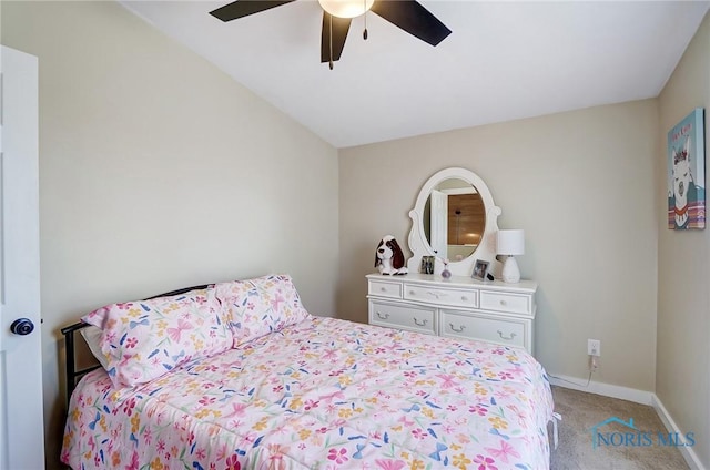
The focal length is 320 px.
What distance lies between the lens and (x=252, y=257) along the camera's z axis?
9.02ft

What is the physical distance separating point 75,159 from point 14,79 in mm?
507

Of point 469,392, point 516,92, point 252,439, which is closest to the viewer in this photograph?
point 252,439

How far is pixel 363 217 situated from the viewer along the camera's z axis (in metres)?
3.64

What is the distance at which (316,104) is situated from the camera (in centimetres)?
288

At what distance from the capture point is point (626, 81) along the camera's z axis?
219cm

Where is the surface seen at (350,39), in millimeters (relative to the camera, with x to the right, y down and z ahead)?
(-32, -1245, 2055)

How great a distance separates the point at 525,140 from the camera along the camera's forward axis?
2.79 metres

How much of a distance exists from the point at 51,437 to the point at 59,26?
6.99ft

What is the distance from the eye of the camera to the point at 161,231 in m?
2.12

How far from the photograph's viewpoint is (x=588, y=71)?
2127mm

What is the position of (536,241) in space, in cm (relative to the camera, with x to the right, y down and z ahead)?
(155, 5, 277)

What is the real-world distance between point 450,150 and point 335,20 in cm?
182

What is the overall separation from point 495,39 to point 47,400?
3.16 meters

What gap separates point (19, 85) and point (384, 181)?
2.75 metres

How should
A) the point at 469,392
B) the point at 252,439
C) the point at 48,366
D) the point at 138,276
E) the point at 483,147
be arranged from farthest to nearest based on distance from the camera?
the point at 483,147 → the point at 138,276 → the point at 48,366 → the point at 469,392 → the point at 252,439

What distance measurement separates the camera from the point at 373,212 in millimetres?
3572

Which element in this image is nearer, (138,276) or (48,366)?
(48,366)

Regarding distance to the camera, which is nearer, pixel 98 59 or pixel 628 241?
pixel 98 59

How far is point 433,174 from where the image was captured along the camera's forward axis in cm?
321

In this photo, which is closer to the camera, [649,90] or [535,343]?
[649,90]

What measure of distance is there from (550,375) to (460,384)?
185 cm

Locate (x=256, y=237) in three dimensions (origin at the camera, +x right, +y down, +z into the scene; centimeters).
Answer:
(-85, 2, 280)
